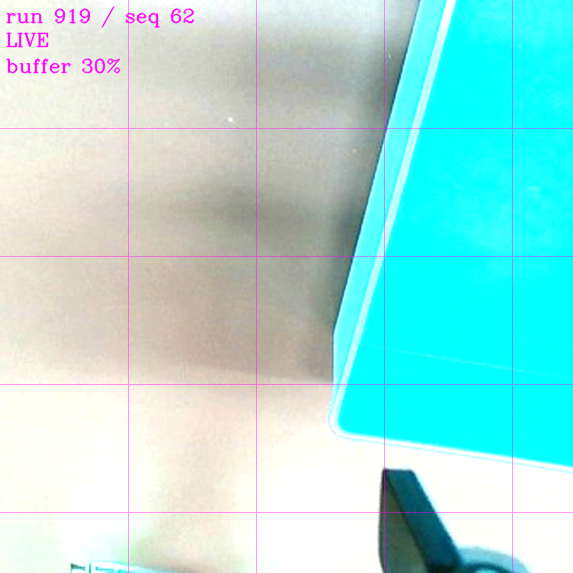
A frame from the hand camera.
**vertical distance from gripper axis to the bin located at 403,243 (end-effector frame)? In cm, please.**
up 2.2

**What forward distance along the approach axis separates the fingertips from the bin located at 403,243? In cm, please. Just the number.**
33.1

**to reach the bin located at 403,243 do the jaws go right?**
Yes

